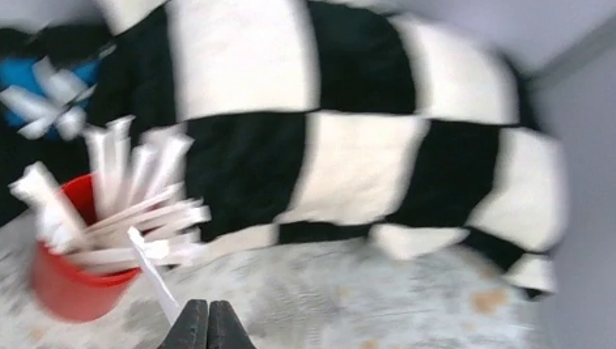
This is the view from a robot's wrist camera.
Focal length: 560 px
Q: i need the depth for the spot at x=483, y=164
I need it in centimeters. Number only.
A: 76.8
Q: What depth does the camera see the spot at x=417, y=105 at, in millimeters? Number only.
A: 713
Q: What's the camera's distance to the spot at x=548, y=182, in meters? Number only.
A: 0.835
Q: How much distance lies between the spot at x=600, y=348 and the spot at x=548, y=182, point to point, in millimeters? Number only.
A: 314
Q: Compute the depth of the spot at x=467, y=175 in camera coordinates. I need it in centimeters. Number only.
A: 75.8
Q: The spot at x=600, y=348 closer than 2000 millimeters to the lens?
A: Yes.
